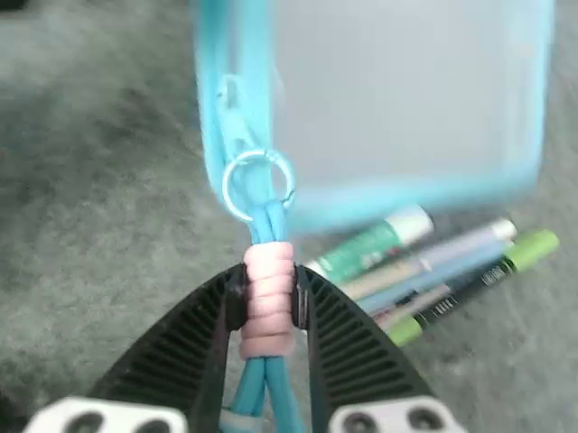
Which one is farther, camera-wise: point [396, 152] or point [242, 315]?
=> point [396, 152]
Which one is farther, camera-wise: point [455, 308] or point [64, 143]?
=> point [455, 308]
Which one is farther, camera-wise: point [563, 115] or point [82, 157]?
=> point [563, 115]
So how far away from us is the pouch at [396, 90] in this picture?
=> 25.4 cm
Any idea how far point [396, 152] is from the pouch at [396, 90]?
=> 3.8 cm
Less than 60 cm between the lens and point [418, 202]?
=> yes
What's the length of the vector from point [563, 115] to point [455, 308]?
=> 15.4 cm
